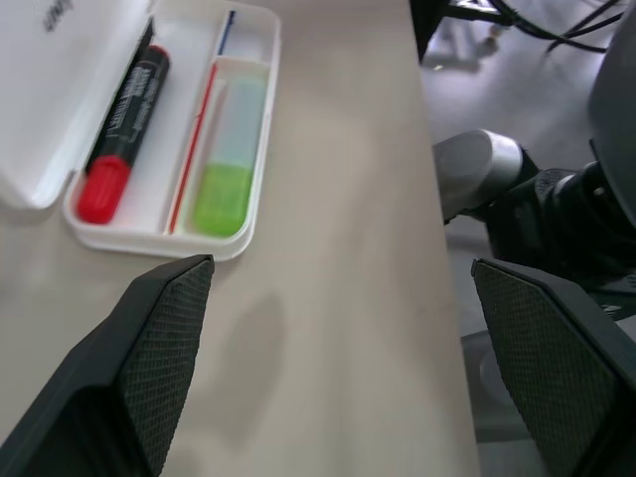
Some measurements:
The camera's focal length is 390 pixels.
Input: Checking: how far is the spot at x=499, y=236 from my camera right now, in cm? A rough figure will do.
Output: 38 cm
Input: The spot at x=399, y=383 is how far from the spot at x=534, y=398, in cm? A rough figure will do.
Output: 10 cm
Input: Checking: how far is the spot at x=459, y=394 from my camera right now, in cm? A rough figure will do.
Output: 17 cm
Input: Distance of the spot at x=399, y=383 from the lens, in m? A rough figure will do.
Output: 0.17 m
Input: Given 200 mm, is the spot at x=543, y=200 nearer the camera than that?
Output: no
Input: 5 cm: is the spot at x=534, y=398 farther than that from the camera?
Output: yes
